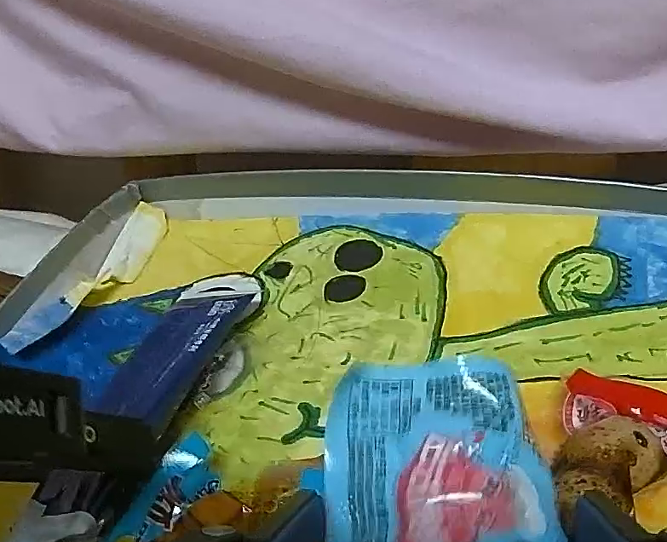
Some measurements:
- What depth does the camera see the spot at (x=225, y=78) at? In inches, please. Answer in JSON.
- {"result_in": 13.4}
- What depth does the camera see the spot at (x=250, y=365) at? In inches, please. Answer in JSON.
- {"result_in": 10.8}
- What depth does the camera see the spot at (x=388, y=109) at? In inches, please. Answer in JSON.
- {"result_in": 12.8}
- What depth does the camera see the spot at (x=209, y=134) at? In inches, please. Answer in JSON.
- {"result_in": 14.0}
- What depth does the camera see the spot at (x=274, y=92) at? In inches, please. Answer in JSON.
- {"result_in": 13.3}
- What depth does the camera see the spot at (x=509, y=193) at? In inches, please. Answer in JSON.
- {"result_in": 11.8}
